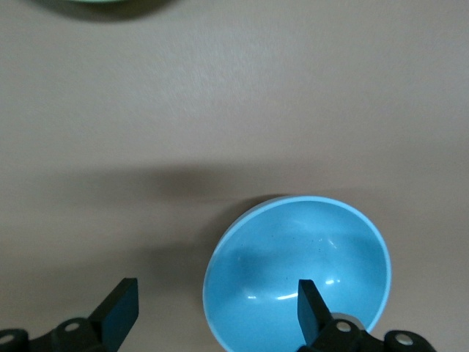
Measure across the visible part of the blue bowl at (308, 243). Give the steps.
True size ≈ 13.0 cm
Opposite edges: (205, 273), (391, 273)
Size in pixels = 391 - 205 = 186 px
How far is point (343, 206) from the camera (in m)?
0.18
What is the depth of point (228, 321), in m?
0.21
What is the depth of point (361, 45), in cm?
22.0
